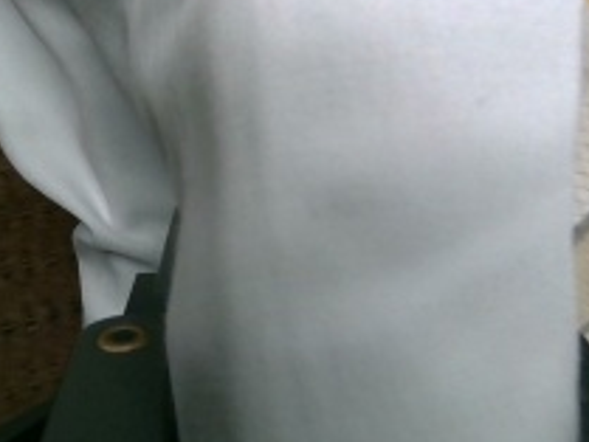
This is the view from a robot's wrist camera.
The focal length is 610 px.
Please report the distance between the lens and the cloth located at (373, 215). (Unit: mm) Return JSON. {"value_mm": 52}
How far does the camera sit from the spot at pixel (339, 192), in mm? Return JSON. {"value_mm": 52}
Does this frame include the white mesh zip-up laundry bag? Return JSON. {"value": false}
the depth at the spot at pixel (147, 344), in mm? Return JSON. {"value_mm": 84}
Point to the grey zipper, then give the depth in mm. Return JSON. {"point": null, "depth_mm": null}
